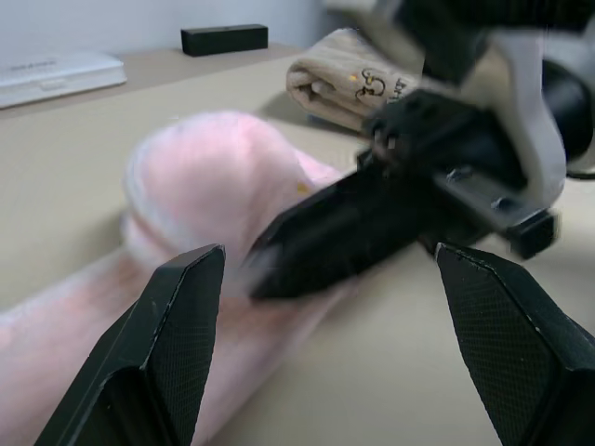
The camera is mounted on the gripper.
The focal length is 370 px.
What's the additional depth of pixel x=331, y=80 compared with pixel x=118, y=348, in cm?
Answer:
Relative to pixel x=118, y=348, pixel x=331, y=80 is further back by 30.9 centimeters.
Depth to pixel x=46, y=428, please. Use cm.
Answer:
In camera coordinates, pixel x=46, y=428 has a depth of 5.1 centimeters.
camera to pixel x=231, y=153 distance pls
Use cm.
Answer:
Pixel x=231, y=153 has a depth from the camera of 20.4 centimeters.
What depth does the camera see pixel x=76, y=105 at, in cm?
Answer:
Pixel x=76, y=105 has a depth from the camera of 42.3 centimeters.
What's the depth of pixel x=125, y=85 in this frame, in cm?
Answer:
The distance between the lens and pixel x=125, y=85 is 49.5 centimeters.
